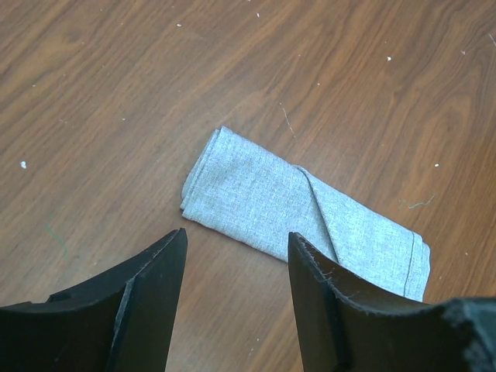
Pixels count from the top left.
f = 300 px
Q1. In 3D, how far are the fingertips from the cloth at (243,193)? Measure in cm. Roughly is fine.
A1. 12cm

